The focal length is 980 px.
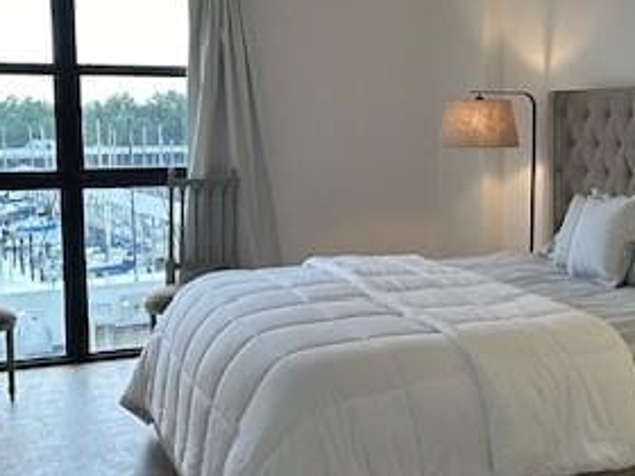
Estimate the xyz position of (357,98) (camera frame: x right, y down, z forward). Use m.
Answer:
(0.27, -0.91, 6.39)

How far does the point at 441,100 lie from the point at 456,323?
11.7 ft

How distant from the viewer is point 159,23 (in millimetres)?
6040

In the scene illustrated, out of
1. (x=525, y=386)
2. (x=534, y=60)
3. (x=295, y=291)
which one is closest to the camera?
(x=525, y=386)

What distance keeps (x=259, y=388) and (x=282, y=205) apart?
134 inches

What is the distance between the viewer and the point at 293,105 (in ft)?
20.5

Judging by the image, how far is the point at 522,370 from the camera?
2.95 meters

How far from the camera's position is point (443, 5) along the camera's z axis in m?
6.39

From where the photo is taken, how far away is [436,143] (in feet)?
21.7

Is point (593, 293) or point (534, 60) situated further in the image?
point (534, 60)

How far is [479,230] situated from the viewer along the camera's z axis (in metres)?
6.13

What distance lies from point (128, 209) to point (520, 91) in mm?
2478

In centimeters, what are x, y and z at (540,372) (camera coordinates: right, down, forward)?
(69, 42, 296)

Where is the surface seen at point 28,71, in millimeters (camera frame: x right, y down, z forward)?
(-1635, -959, 5825)

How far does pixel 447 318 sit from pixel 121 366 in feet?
10.3

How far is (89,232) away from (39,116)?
2.40 feet

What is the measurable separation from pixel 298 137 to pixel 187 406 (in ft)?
9.92

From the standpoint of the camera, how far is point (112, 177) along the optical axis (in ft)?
19.8

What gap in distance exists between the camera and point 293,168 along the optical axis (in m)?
6.29

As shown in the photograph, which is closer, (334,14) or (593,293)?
(593,293)

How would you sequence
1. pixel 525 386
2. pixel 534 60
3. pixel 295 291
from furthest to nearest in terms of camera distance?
pixel 534 60 → pixel 295 291 → pixel 525 386

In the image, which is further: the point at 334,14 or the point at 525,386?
the point at 334,14

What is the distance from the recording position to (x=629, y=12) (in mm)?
4683
